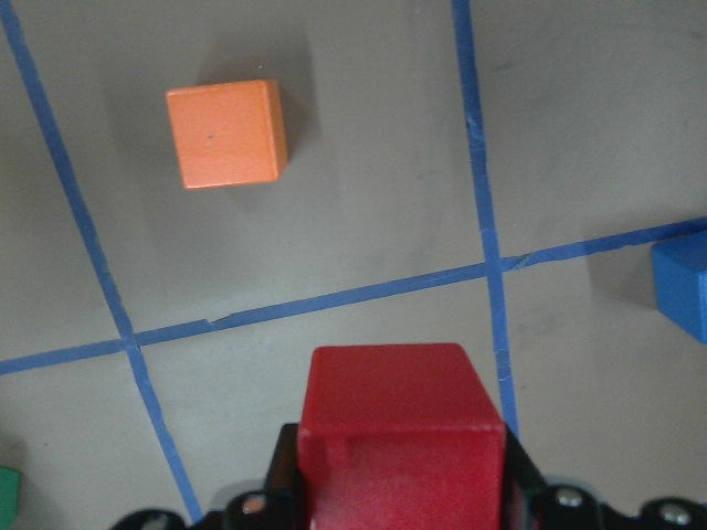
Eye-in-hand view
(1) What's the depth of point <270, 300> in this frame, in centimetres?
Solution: 33.7
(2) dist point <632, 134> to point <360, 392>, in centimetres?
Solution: 26.3
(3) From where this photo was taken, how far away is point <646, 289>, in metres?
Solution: 0.341
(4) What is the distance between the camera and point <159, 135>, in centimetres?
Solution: 29.9
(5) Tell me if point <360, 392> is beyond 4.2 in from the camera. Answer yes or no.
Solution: yes
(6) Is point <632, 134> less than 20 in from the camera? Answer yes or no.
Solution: yes
